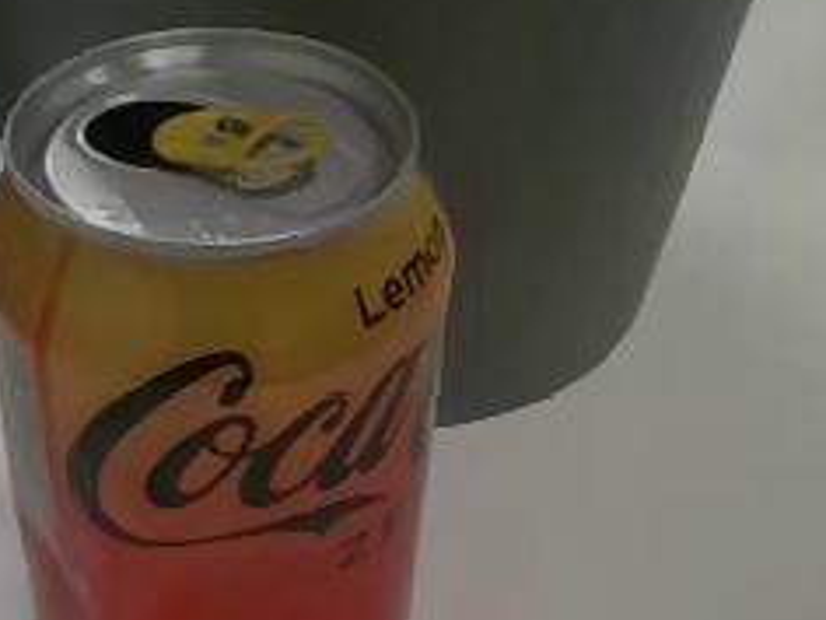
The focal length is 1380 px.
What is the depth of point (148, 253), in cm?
16.4
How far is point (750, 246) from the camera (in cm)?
37.1
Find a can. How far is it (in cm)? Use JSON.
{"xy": [218, 429], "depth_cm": 17.2}
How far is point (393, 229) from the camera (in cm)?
17.3
